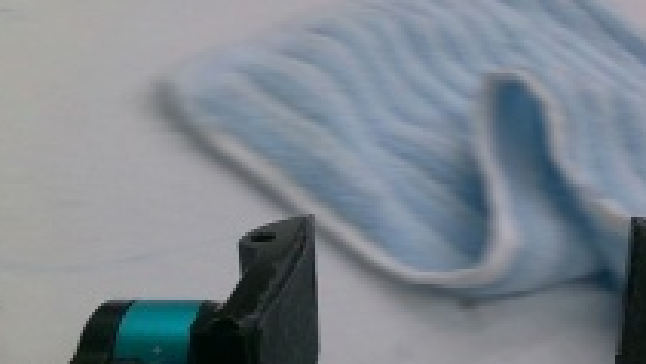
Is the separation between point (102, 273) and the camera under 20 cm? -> Yes
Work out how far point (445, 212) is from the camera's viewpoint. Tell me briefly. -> The z-distance from the camera to point (445, 212) is 20.0 cm.
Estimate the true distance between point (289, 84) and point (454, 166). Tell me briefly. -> Taking depth into account, point (289, 84) and point (454, 166) are 5.9 cm apart.
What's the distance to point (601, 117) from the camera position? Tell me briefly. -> From where the picture was taken, point (601, 117) is about 25.8 cm away.
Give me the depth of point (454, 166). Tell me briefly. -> Relative to the camera, point (454, 166) sits at a depth of 21.3 cm.
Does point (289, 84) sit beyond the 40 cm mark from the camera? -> No
